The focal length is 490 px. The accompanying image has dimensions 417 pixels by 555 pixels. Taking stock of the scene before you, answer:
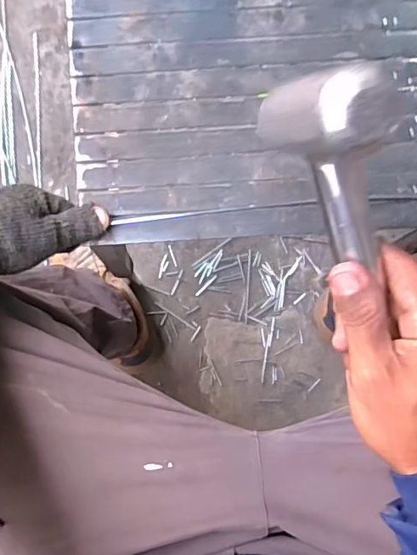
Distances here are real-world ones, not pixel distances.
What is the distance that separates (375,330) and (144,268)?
60.9 centimetres

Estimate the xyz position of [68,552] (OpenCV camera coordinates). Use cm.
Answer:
(-11.0, 21.7, 34.5)

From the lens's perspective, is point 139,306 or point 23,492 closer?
point 23,492

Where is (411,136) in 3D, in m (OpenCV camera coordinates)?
(0.181, -0.120, 0.488)

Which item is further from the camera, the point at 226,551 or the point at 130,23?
the point at 130,23

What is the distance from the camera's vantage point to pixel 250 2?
0.498 metres

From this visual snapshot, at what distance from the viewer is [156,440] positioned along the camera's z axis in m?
0.378

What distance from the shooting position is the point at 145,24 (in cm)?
48.7

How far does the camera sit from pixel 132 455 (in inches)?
14.54

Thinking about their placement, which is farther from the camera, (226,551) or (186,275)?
(186,275)

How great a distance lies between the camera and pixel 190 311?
0.842 metres

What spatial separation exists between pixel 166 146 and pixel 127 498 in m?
0.314

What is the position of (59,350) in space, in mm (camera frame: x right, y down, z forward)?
(-122, 61, 387)

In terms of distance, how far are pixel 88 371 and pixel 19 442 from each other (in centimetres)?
7.7

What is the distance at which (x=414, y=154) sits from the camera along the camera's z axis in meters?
0.484

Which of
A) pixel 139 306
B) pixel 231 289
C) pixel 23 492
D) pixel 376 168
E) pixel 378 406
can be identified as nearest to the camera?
pixel 378 406

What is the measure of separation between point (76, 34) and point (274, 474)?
1.403 ft

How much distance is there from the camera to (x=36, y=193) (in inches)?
16.64

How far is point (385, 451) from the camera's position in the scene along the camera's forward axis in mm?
277

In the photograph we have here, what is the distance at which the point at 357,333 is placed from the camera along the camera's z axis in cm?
27.8

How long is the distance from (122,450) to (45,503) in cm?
7.2

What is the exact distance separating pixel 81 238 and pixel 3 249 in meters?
0.075

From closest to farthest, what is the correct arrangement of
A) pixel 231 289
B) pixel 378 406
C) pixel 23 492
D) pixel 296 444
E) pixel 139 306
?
pixel 378 406
pixel 23 492
pixel 296 444
pixel 139 306
pixel 231 289
